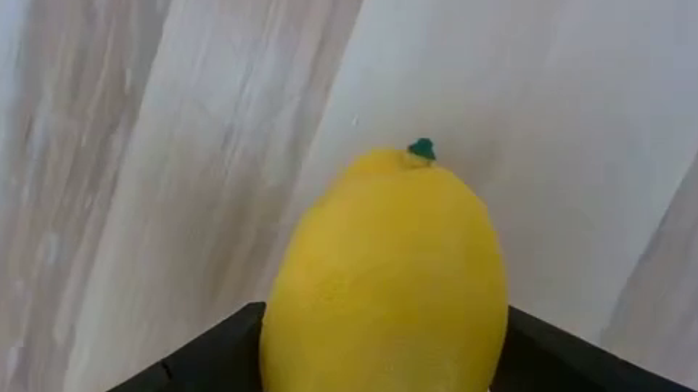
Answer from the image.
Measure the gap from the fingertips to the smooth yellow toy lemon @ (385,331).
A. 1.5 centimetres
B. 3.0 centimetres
B.

